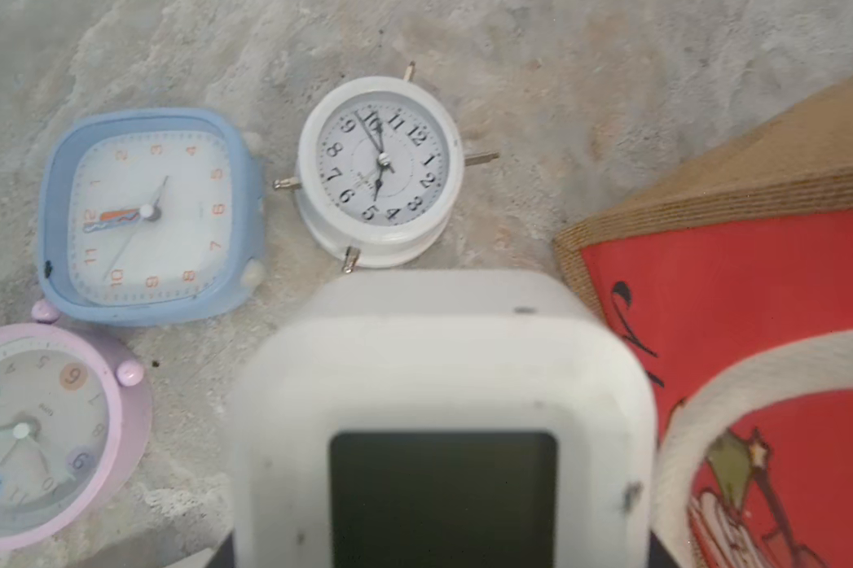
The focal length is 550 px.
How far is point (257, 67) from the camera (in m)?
0.310
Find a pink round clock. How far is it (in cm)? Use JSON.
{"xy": [19, 442], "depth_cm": 23.6}
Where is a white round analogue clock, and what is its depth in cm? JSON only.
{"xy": [382, 170], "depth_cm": 27.0}
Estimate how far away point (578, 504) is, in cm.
6.6
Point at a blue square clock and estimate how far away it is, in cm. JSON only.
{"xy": [149, 218], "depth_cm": 24.9}
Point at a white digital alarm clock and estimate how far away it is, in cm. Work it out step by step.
Pixel: (437, 382)
Opposite edges: (231, 479), (649, 479)
Apparent size = 649 - 231 = 418 px
Real size: about 5.0 cm
Depth = focal length * real size / apparent size = 550 * 5.0 / 418 = 6.6 cm
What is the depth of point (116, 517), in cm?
25.4
